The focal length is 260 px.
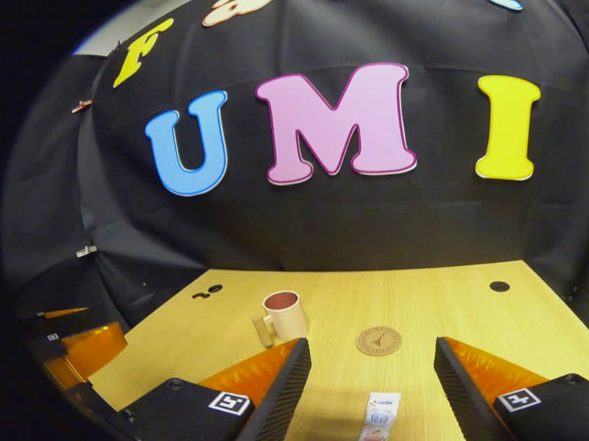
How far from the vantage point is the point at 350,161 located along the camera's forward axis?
48.3 centimetres

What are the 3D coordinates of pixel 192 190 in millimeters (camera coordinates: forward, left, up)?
(633, 280, 89)

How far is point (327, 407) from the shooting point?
244mm

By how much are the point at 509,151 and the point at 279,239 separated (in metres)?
0.579

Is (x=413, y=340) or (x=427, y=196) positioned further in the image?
(x=427, y=196)

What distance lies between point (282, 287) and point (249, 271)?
0.138 m

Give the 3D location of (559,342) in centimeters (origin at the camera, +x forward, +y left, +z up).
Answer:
(17.0, -38.4, -21.9)

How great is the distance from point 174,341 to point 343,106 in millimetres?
631

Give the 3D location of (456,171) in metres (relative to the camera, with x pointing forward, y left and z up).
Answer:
(0.419, -0.318, 0.120)

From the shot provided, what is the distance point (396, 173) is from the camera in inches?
18.26

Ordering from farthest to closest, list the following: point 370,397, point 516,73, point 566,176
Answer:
point 566,176, point 516,73, point 370,397

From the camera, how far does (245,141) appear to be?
544 millimetres

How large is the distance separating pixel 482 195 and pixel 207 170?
643 millimetres

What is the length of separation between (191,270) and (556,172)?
108.4cm

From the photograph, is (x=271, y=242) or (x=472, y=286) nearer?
(x=472, y=286)

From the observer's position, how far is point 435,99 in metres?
0.379

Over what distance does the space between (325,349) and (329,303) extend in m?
0.125

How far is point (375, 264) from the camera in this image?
558mm

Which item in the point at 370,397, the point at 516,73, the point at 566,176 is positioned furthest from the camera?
the point at 566,176

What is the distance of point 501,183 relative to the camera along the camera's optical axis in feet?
1.288

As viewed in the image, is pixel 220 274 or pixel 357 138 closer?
pixel 357 138

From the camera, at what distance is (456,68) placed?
0.335m

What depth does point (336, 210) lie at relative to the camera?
0.538m
